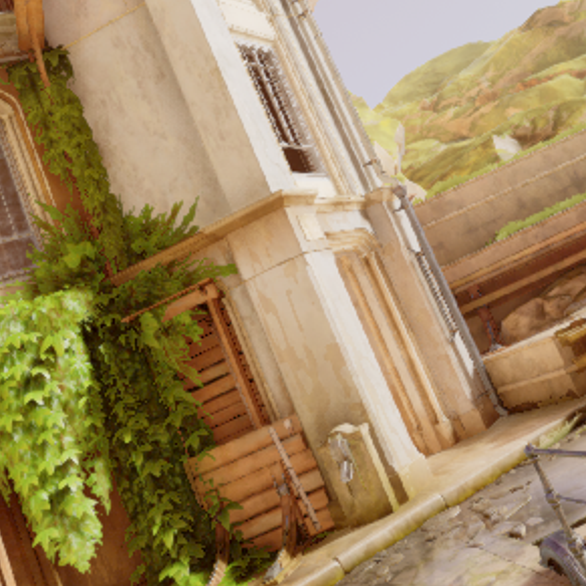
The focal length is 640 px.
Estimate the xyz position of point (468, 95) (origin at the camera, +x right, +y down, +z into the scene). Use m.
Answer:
(7.24, -8.15, 25.02)

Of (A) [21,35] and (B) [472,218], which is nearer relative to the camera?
(A) [21,35]

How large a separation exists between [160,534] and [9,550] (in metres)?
1.80

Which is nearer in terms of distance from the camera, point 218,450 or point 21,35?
point 218,450

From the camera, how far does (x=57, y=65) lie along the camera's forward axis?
10743mm

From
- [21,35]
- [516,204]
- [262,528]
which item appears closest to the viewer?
[262,528]

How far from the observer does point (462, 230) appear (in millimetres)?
13712

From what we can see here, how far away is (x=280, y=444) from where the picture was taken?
9334mm

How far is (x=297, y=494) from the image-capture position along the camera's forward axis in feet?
30.5

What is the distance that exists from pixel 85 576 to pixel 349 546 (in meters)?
3.98

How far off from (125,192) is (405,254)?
4693mm

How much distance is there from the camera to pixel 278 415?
9.53 m

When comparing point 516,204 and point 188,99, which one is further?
point 516,204

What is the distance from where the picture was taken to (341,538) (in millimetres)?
8526

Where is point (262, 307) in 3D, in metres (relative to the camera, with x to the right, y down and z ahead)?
(-0.35, 0.16, 9.38)

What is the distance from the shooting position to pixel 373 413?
29.1ft

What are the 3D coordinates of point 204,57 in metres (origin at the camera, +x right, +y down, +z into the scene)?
(-1.29, -3.60, 9.81)

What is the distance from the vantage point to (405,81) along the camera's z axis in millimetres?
31912

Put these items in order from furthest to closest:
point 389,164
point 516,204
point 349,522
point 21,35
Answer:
point 389,164
point 516,204
point 21,35
point 349,522

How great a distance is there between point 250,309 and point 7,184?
8.09m

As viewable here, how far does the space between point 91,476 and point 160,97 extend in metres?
5.53

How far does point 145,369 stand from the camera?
10050 millimetres

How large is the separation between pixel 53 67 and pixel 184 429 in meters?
6.04
